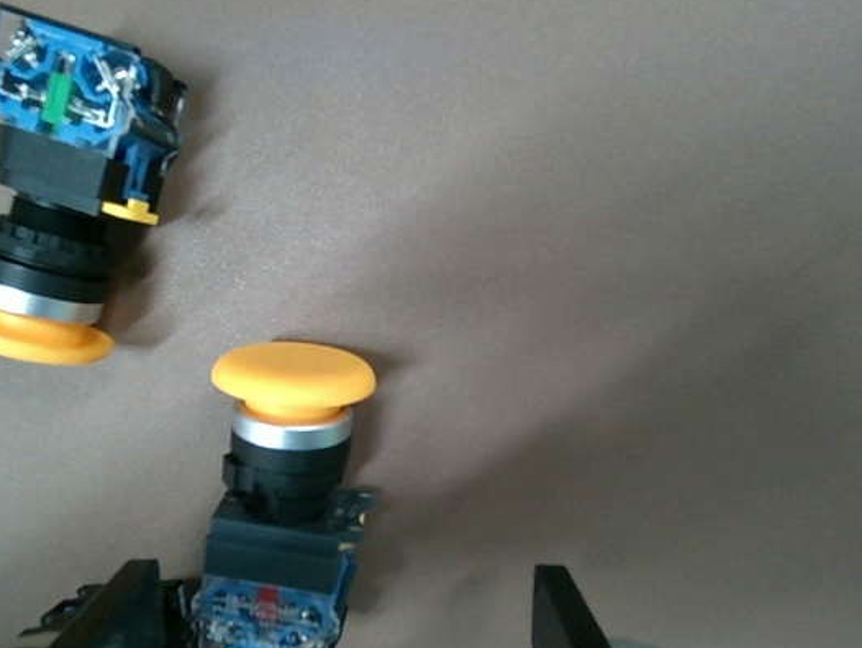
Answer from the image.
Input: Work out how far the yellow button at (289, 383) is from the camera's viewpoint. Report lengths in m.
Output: It's about 0.143 m away.
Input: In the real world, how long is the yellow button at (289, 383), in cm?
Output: About 3.7 cm.
